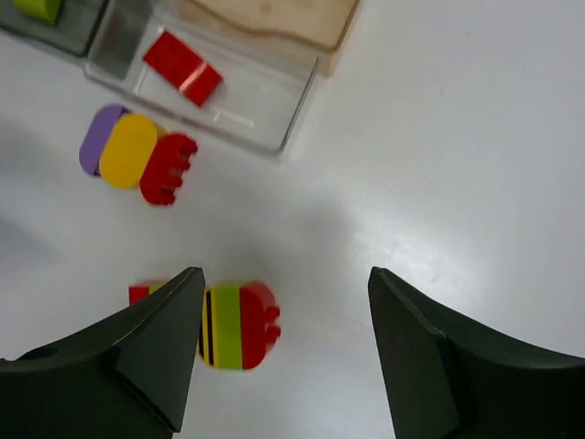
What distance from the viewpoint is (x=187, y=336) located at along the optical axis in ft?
0.398

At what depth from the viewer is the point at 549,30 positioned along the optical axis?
33.8 cm

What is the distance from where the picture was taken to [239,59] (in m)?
0.353

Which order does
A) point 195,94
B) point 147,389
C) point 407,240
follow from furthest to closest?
point 407,240, point 195,94, point 147,389

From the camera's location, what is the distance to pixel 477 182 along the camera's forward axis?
0.341m

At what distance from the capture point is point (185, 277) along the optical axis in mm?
129

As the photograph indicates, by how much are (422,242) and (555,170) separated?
0.127 m

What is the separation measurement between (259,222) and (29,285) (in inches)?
8.63

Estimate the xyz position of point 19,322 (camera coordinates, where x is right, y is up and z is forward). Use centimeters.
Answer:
(-25.0, -9.4, 36.6)

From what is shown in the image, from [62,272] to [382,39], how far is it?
13.85 inches

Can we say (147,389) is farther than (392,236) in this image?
No

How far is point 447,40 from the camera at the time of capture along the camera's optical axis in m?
0.343

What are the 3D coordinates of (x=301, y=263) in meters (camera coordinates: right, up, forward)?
(0.008, -0.038, 0.350)

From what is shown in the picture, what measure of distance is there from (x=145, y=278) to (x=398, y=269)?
221 mm

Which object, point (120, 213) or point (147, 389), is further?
point (120, 213)

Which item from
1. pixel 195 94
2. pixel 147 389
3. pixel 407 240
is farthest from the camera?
pixel 407 240

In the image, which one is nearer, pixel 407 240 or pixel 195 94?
pixel 195 94

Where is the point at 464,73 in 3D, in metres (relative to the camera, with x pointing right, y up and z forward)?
(0.147, 0.125, 0.342)

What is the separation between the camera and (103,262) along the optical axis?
14.23 inches

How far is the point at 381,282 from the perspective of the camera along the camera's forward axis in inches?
5.04

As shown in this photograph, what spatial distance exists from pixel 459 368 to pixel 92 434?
0.205 ft

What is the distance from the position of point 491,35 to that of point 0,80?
1.448 feet

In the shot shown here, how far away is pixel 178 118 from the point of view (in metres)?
0.358
